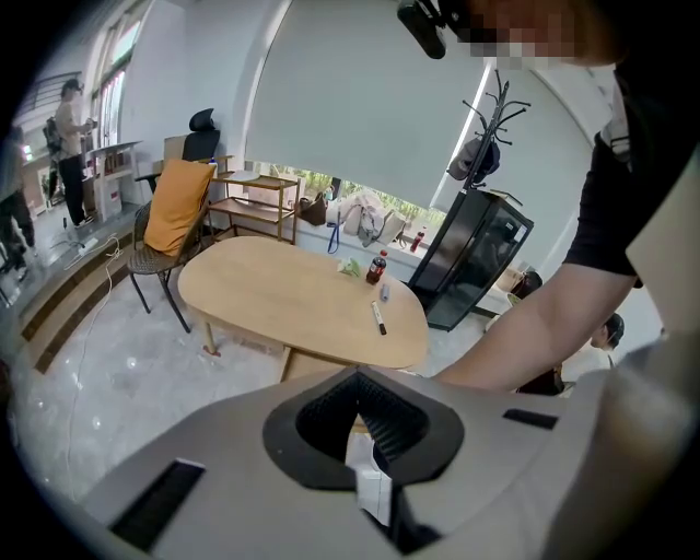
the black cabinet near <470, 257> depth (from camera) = 90.1 cm
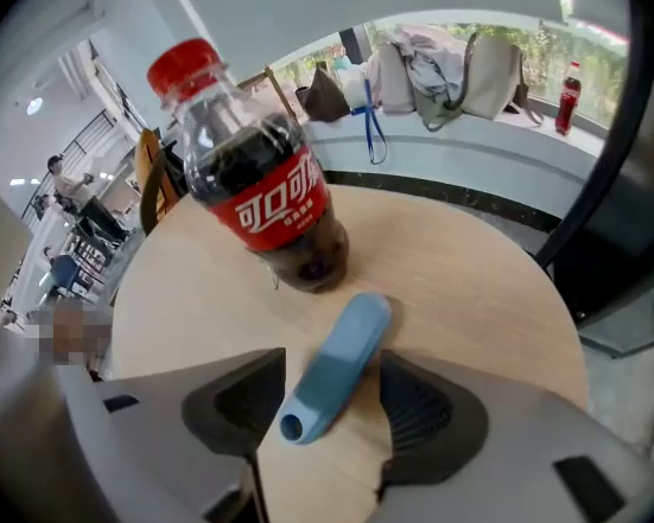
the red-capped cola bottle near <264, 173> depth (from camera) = 6.6 cm
